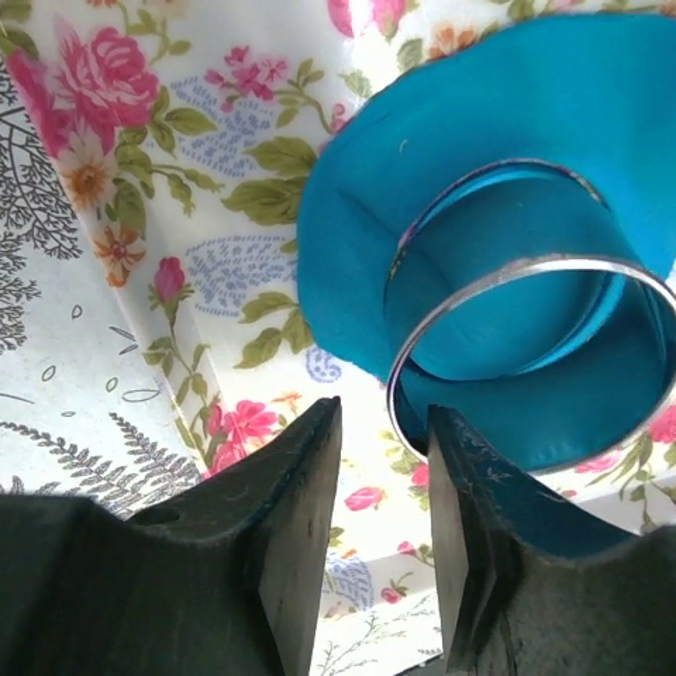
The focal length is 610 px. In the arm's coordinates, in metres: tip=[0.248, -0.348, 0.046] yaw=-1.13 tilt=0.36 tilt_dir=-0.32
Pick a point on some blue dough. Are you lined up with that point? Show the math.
Blue dough: pixel (590, 92)
Where the gripper would land: (357, 358)
Offset right in the picture: about 0.056 m
Offset up in the picture: about 0.070 m
Picture right, in the arm's axes = (cos(yaw), sin(yaw)) = (cos(-1.13), sin(-1.13)) = (0.427, -0.904)
Picture up, in the arm's axes = (-sin(yaw), cos(yaw)) = (0.904, 0.427)
Move = offset right * picture right + offset up * picture up = 0.056 * (0.427, -0.904) + 0.070 * (0.904, 0.427) = (0.087, -0.021) m
Target = tip + move = (0.248, -0.348) + (0.087, -0.021) = (0.335, -0.369) m
Distance to move = sqrt(0.087^2 + (-0.021)^2) = 0.089 m
Lined up (within 0.02 m)? 0.089 >= 0.02, so no
